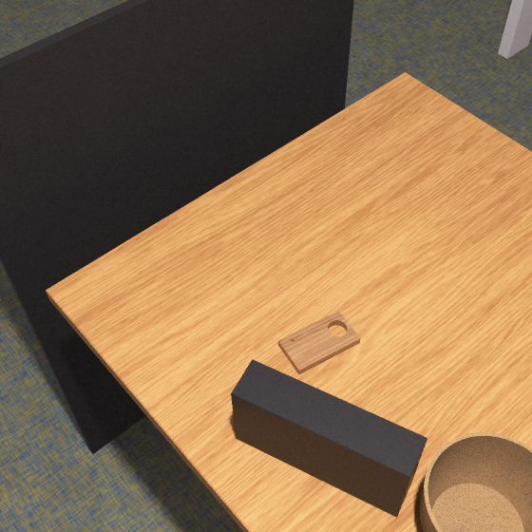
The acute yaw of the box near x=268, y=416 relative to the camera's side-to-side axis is 28°.
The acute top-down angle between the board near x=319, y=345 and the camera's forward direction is 61°.
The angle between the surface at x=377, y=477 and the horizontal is 90°.
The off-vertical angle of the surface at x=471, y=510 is 90°.
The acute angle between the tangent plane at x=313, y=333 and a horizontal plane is 0°.
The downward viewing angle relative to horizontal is 52°.
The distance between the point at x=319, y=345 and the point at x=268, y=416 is 200 millimetres.
